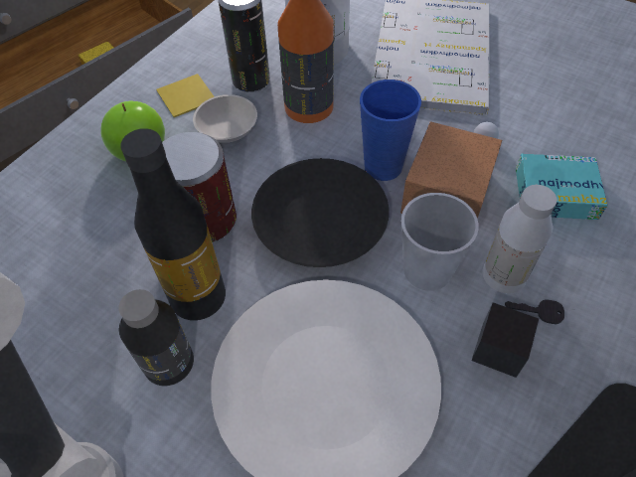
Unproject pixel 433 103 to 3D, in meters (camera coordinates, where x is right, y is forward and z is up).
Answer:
(0.153, 0.783, 0.178)

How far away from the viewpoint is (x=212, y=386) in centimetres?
55.7

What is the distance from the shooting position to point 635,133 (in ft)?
2.489

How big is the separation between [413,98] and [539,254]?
219 mm

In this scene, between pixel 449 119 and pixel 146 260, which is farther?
pixel 449 119

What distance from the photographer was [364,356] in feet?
1.924

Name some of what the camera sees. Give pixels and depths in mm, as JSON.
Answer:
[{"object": "plate", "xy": [320, 213], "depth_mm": 690}, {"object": "tile", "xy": [185, 94], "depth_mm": 813}]

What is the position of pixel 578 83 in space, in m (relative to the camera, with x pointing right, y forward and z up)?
(0.358, 0.815, 0.212)

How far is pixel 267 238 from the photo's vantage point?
2.135 ft

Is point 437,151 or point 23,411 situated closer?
point 23,411

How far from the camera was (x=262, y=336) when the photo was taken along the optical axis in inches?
23.39

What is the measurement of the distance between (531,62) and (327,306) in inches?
19.37

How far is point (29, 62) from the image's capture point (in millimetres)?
1673

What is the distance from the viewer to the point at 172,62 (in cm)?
85.8

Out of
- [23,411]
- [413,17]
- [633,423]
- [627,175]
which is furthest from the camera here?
[413,17]

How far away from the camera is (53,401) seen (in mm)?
570

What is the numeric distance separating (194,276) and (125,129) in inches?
9.44

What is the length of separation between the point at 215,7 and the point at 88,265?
488mm
